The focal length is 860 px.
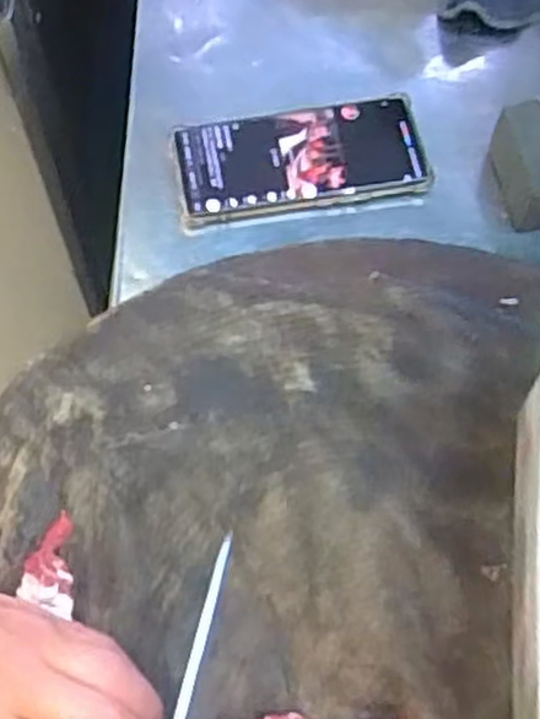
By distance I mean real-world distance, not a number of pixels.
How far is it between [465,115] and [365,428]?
29.2cm

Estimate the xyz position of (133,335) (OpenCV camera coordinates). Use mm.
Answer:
(-71, -13, 439)

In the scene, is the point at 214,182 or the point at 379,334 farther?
the point at 214,182

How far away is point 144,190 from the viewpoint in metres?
0.581

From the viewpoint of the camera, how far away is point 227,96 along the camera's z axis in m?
0.615

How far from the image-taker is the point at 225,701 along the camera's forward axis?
372 millimetres

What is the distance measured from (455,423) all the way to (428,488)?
3.6cm

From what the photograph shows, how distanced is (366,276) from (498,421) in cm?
9.8

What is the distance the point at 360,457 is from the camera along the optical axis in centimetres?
41.7

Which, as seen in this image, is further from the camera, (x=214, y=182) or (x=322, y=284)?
(x=214, y=182)

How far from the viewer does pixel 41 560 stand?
1.269ft

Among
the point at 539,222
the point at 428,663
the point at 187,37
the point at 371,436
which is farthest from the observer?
the point at 187,37

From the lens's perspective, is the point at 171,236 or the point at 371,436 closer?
the point at 371,436

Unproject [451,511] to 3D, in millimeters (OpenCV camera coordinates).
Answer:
(82, 68, 406)

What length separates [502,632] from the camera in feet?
1.264

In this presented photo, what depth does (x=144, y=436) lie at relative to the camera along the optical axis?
41.8 cm

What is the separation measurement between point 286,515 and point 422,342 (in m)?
0.112

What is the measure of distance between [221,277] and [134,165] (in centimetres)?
18.3

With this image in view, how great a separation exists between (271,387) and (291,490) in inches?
2.06

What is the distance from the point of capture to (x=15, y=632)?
0.337 m

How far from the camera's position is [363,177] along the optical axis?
574mm

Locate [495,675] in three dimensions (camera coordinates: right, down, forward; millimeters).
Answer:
(93, 132, 378)

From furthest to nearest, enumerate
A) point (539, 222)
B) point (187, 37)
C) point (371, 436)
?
point (187, 37) → point (539, 222) → point (371, 436)
